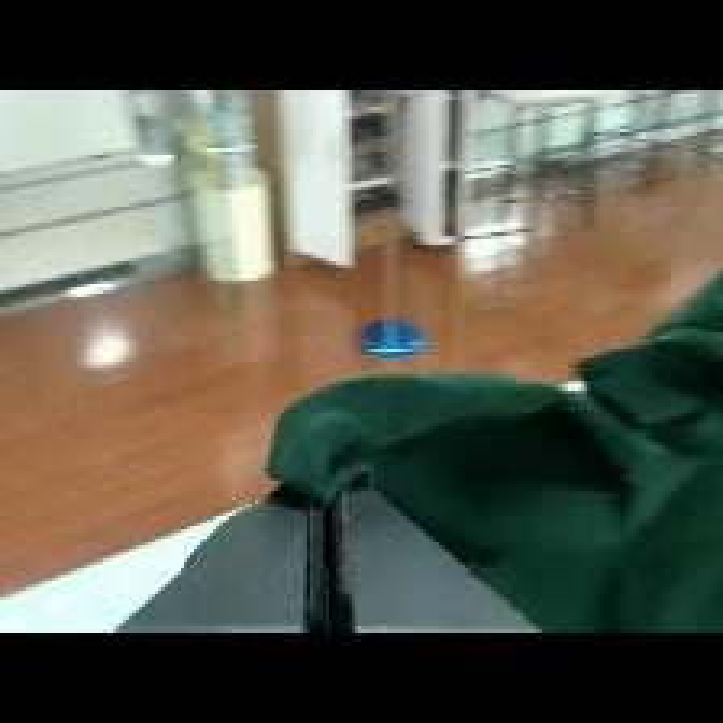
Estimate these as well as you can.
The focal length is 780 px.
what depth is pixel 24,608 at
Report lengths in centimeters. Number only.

89.5

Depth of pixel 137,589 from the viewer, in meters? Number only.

0.914

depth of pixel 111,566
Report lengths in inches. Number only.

37.1

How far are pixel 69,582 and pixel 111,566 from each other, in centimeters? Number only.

5.1

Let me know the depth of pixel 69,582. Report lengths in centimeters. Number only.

92.3

